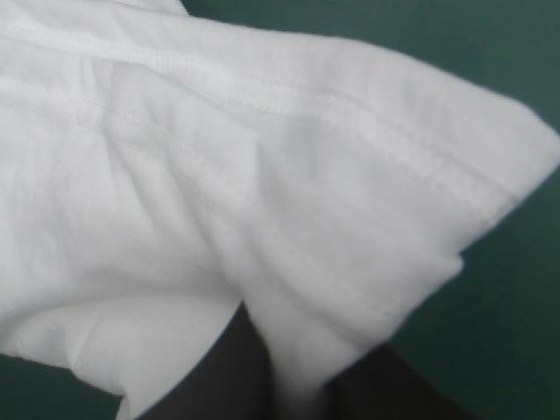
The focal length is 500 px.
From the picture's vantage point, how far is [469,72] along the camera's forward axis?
17.1 cm

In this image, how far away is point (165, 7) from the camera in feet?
0.593

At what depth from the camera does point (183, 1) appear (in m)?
0.195

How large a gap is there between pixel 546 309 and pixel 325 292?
0.416 ft

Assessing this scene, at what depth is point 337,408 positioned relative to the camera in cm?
7.8

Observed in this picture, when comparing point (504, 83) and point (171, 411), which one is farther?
point (504, 83)

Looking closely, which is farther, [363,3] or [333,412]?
[363,3]

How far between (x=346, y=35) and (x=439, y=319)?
115mm

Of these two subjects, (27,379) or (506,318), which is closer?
(506,318)

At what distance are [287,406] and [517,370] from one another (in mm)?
131

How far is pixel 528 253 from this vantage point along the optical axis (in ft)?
0.596

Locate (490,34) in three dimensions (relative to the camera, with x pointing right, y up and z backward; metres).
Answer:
(0.071, 0.060, -0.167)

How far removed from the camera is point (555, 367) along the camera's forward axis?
188mm

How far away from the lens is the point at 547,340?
0.187 m

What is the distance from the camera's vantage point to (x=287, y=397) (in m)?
0.098

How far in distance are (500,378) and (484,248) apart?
5.2 cm

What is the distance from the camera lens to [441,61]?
173 mm

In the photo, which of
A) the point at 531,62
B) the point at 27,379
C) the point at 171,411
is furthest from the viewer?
the point at 27,379

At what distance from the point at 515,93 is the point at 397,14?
0.161 feet

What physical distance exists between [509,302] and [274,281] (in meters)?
0.122

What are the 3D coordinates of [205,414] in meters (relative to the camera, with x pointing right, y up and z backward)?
(-0.010, -0.028, -0.070)

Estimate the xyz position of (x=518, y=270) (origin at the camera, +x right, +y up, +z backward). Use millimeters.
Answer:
(88, -22, -184)

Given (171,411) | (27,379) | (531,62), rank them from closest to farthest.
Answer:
(171,411)
(531,62)
(27,379)
